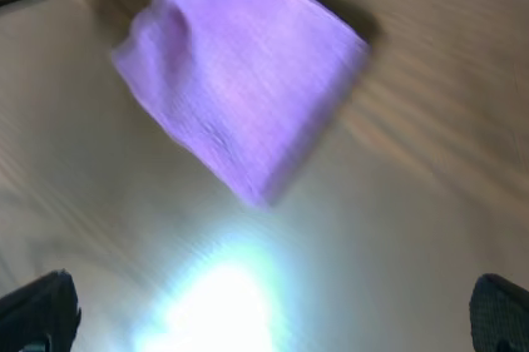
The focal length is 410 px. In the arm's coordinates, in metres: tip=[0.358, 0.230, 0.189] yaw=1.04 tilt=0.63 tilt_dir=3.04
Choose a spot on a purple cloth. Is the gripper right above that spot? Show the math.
Purple cloth: at (240, 58)
Where the gripper would land: (352, 245)
Error right in the picture ≈ -0.075 m
Error up in the picture ≈ 0.134 m
Picture right, in the arm's axes = (cos(yaw), sin(yaw)) = (cos(1.04), sin(1.04)) = (0.506, 0.862)
Picture up, in the arm's axes = (-sin(yaw), cos(yaw)) = (-0.862, 0.506)
Move = error right × picture right + error up × picture up = -0.075 × (0.506, 0.862) + 0.134 × (-0.862, 0.506) = (-0.153, 0.003) m
New position = tip + move = (0.358, 0.230) + (-0.153, 0.003) = (0.205, 0.233) m
Distance to move = √((-0.153)² + 0.003²) = 0.153 m
Lined up (within 0.02 m)? 0.153 ≥ 0.02, so no
